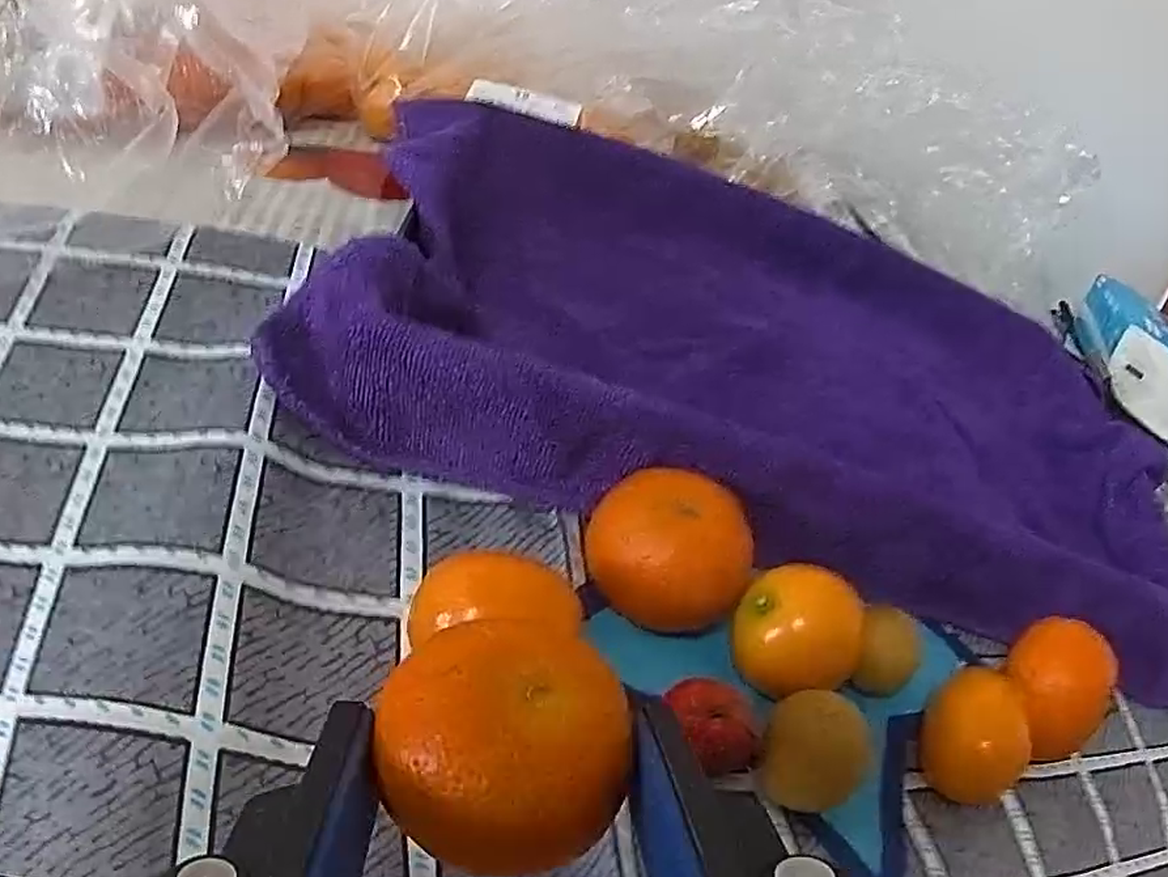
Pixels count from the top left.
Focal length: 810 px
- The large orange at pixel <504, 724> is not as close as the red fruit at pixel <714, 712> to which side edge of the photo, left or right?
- Right
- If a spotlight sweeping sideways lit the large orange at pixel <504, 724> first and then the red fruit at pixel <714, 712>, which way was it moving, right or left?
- Right
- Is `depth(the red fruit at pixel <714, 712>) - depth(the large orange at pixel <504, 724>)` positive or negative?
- Positive
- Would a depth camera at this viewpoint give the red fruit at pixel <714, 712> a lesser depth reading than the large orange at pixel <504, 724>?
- No
